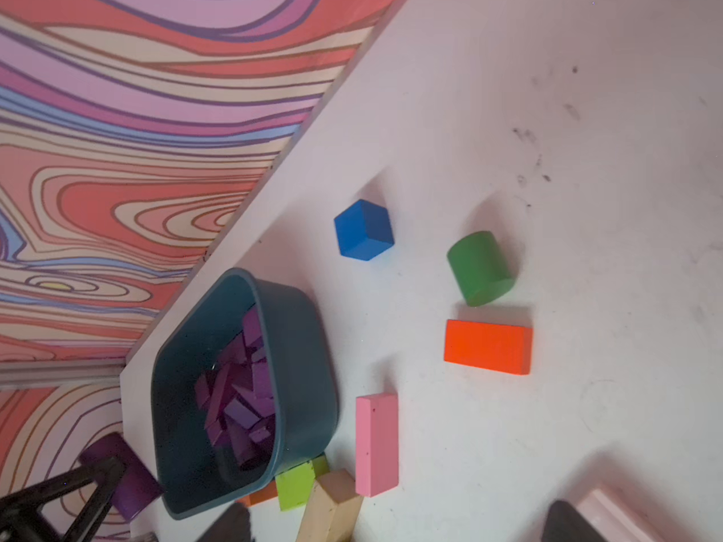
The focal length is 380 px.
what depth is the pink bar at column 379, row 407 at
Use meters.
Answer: roughly 0.266m
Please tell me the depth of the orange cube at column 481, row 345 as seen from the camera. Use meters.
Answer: roughly 0.225m
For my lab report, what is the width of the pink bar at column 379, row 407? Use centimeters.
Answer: roughly 3.1cm
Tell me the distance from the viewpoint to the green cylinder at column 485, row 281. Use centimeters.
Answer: roughly 21.0cm
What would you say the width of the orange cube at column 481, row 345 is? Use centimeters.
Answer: roughly 2.4cm
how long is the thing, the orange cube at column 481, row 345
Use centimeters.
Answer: roughly 5.1cm
